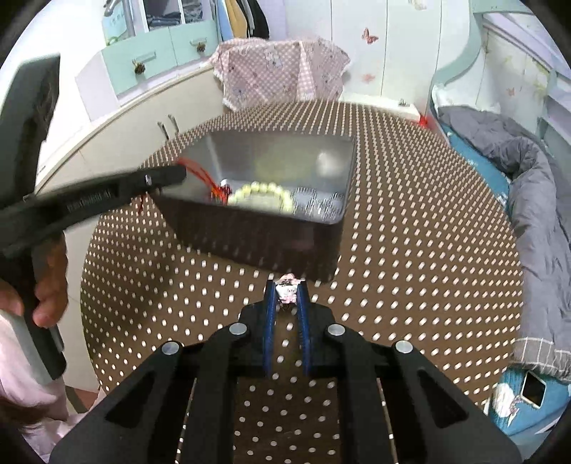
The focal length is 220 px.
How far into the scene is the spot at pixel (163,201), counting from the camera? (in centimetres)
14.1 centimetres
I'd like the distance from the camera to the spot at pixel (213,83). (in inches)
35.5 inches
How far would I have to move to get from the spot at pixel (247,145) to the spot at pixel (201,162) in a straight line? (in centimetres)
4.8 centimetres
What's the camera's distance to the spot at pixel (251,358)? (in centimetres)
6.6 centimetres
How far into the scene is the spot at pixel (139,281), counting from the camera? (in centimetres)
17.0 centimetres
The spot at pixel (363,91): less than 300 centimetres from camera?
Yes
